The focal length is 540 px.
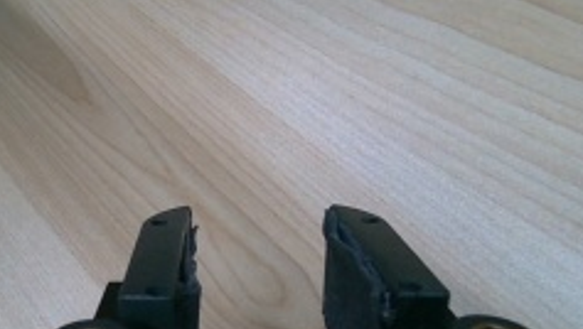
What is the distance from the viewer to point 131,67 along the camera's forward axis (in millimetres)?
193

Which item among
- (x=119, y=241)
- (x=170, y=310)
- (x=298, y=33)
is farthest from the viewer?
(x=298, y=33)

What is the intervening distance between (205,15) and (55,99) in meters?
0.064

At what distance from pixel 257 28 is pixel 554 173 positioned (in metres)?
0.104

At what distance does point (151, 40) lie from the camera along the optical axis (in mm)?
199

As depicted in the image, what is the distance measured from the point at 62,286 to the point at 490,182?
12.6 cm

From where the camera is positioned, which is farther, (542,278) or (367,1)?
(367,1)

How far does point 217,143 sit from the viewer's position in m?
0.171

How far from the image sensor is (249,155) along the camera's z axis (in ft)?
0.547

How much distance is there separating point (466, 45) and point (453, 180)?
0.154 ft

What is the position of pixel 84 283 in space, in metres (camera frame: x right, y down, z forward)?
(-0.062, 0.036, 0.152)

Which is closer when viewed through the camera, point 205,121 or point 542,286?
point 542,286

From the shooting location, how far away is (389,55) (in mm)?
178

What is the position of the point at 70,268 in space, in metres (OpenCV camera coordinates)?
(-0.068, 0.032, 0.155)

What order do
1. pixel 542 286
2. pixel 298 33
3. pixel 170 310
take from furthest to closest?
pixel 298 33 > pixel 542 286 > pixel 170 310

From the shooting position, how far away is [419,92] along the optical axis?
0.169 meters

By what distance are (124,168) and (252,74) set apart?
0.053 meters

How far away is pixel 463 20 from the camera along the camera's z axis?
0.591 feet

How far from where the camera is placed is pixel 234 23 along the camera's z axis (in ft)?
0.643

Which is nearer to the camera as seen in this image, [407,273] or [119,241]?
[407,273]

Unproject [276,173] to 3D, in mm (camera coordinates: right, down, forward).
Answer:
(-5, 3, 163)

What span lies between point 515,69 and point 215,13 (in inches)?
4.02

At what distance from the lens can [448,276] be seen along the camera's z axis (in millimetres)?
141
